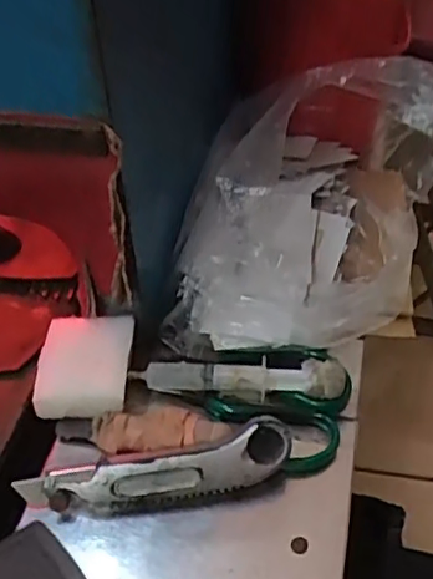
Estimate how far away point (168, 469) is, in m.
0.411
